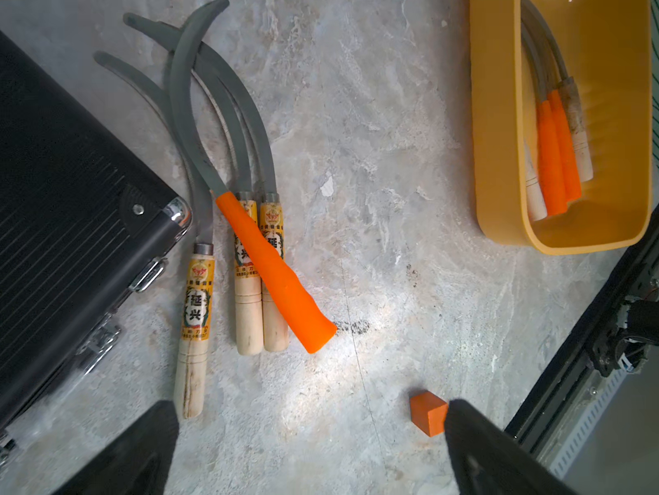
Input: I'd like the distance from the camera to the surface at [378, 265]. (in m) Digits only.
Output: 0.317
Input: Is it the surface at [109, 416] or the surface at [550, 314] that's closer to the camera?
Output: surface at [109, 416]
Input: Based on this photo, what's the distance between the surface at [261, 414] and the surface at [378, 265] (m)? Digits only.
Output: 0.187
Input: Judging from the image, how far is the surface at [220, 367] from the surface at [131, 395] (m)? Digits only.
Output: 0.073
Input: Which is at a greater distance from the camera, the surface at [131, 395] or the surface at [519, 359]?
Output: surface at [519, 359]
